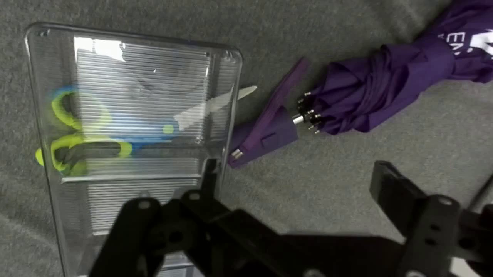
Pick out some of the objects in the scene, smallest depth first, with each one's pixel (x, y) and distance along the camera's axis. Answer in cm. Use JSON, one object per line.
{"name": "purple folded umbrella", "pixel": [360, 94], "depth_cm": 25.5}
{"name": "clear plastic tray", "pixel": [122, 117], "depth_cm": 25.9}
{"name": "blue and green scissors", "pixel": [126, 146], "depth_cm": 26.9}

